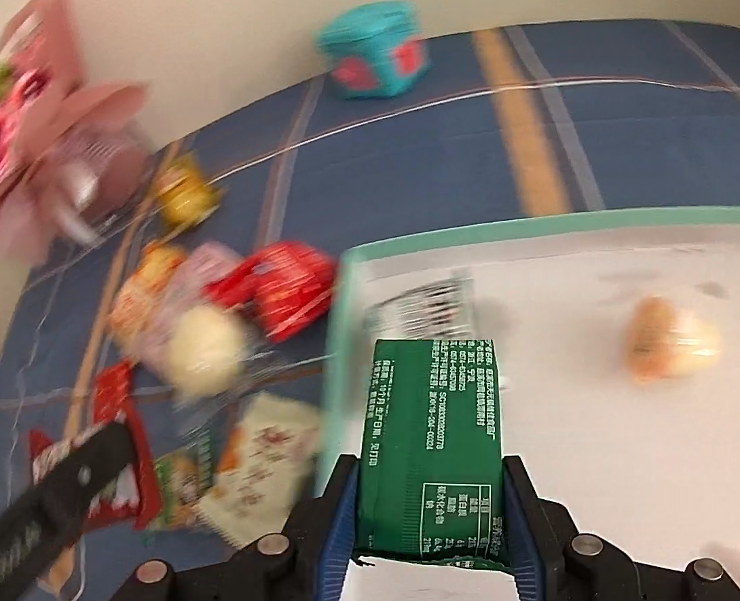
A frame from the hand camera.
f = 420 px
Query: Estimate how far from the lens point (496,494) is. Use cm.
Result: 9.5
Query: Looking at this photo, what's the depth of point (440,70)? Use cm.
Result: 37.9
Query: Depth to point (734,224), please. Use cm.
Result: 17.3
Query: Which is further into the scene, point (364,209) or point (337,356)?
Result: point (364,209)
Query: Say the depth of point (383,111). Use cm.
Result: 36.5
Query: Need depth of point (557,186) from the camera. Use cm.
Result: 25.3
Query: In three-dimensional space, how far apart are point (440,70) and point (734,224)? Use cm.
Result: 31.3
